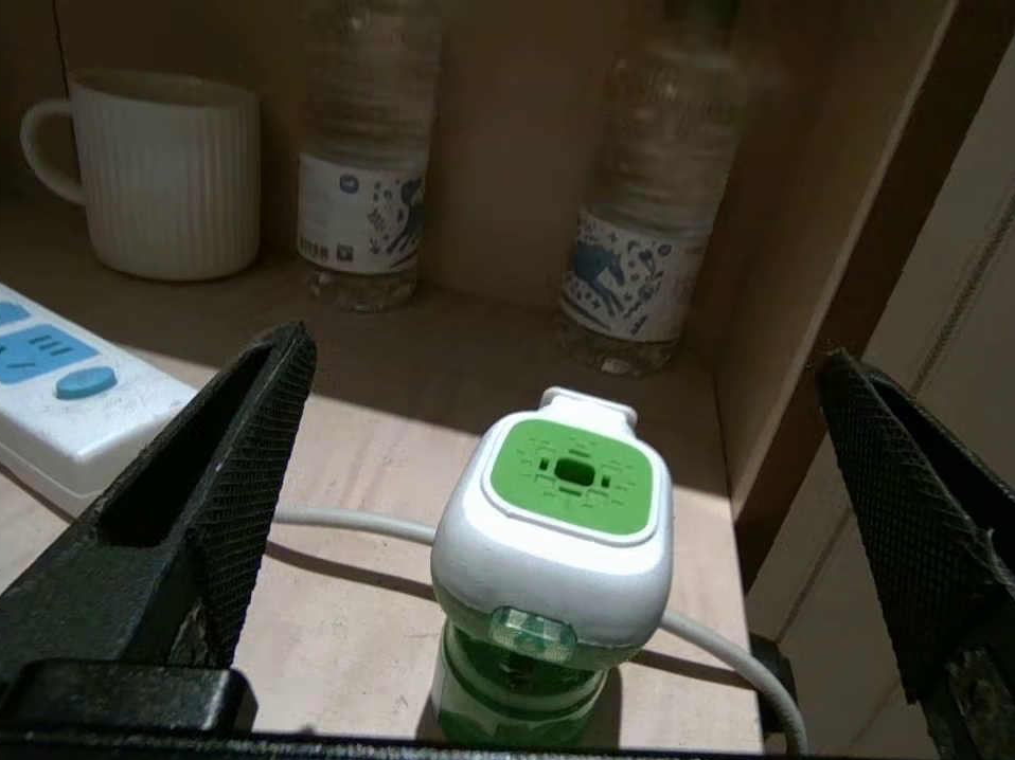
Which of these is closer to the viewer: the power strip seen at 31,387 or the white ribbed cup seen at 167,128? The power strip.
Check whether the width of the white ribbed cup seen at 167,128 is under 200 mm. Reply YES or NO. YES.
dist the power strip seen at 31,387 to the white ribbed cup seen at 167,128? 165 mm.
